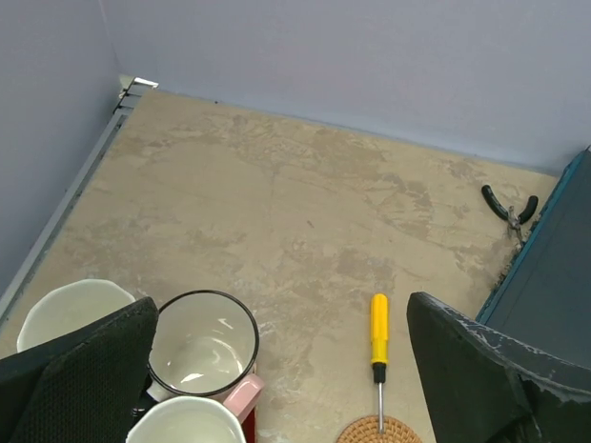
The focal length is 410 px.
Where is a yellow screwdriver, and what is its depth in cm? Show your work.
Position in the image: (379, 299)
Opposite edges: (379, 293), (379, 431)
Apparent span = 431 − 293 = 138 px
Physical span ≈ 14.1 cm
Depth = focal length × physical span / apparent span = 410 × 14.1 / 138 = 41.9 cm
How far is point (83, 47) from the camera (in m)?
0.53
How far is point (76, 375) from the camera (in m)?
0.09
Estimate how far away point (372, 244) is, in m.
0.52
